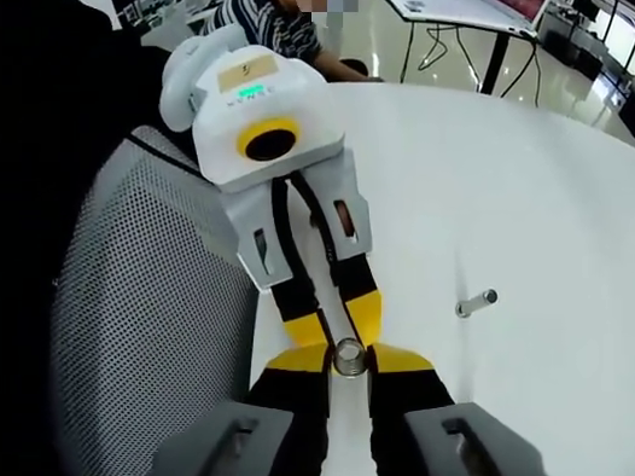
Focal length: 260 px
(1) Hey, which is nearer the camera, the surface at 467,347 or the surface at 153,389?
Solution: surface at 153,389
(2) Hey, which is nearer the camera, the surface at 389,143 or the surface at 493,307?
Solution: surface at 493,307
(3) Hey, which is nearer the camera, the surface at 267,25 or the surface at 145,198?
Solution: surface at 145,198
(4) Distance from the surface at 145,198 to the surface at 493,307? Give it in cm. Just the number.
Solution: 31.9
(5) how far the surface at 153,389 from the surface at 467,347
Give it in cm. Just the number.
Solution: 27.4
(6) Please report the distance between the lens and the surface at 217,36. Give it in cm. Just the number.
Solution: 8.5
